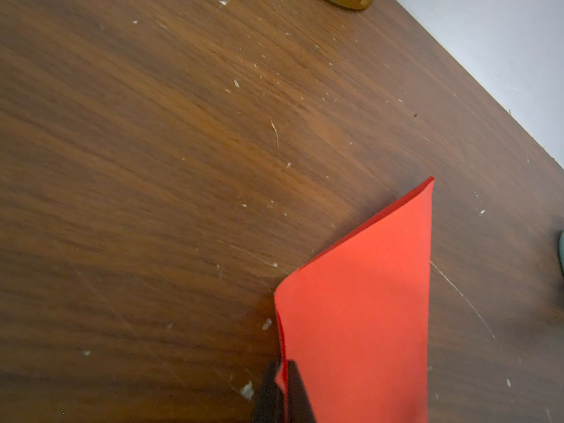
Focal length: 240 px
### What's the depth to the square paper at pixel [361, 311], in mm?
121 millimetres

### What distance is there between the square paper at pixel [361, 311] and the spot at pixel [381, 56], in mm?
209 millimetres

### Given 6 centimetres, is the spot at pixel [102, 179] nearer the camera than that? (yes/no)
No

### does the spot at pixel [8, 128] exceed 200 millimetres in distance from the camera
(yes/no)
No

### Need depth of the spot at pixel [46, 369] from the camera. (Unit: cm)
6.5 centimetres

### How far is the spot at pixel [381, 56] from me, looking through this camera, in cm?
22.2 centimetres

